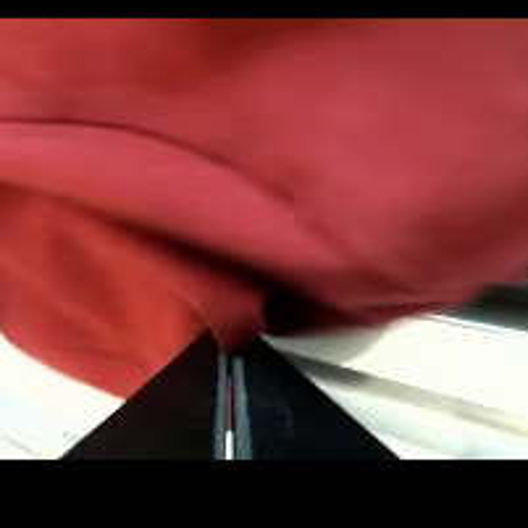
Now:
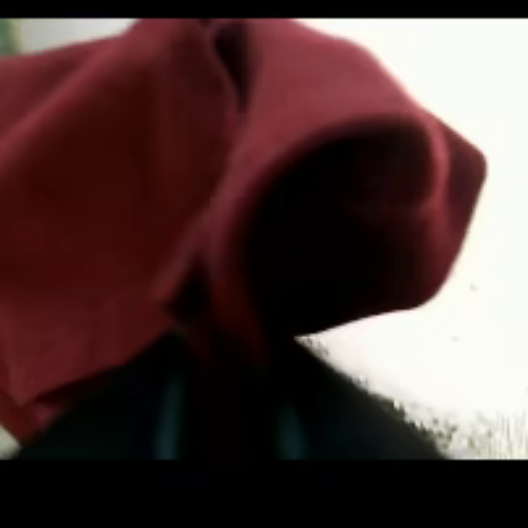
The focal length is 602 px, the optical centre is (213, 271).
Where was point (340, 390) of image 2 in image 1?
on the gripper
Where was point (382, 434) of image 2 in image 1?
on the gripper
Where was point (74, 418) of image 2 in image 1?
on the gripper
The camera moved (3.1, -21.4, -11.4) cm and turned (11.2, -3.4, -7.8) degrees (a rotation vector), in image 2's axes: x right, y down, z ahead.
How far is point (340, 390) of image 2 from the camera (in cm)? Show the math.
In image 1: it moves with the camera, so can't triangulate
Depth by eye ≈ 12.3 cm
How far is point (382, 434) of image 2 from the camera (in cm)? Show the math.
In image 1: it moves with the camera, so can't triangulate
Depth by eye ≈ 10.4 cm
